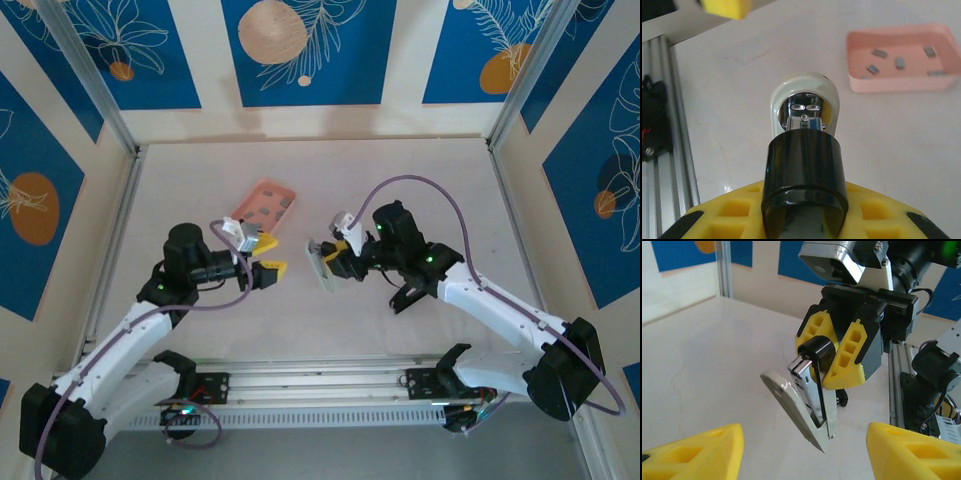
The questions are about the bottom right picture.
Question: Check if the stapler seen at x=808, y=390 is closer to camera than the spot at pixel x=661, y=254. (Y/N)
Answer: Y.

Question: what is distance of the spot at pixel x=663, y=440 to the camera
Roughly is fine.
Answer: About 316 mm.

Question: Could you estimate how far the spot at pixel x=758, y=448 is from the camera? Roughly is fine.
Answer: About 330 mm.

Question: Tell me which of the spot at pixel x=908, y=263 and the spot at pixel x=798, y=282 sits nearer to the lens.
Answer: The spot at pixel x=908, y=263.

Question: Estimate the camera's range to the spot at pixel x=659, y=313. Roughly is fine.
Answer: About 613 mm.

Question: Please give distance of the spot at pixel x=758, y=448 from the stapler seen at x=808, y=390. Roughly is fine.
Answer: About 215 mm.

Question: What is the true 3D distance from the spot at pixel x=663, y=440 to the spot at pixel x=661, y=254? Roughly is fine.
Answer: About 538 mm.

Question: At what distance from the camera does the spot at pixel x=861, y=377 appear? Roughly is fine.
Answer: About 170 mm.

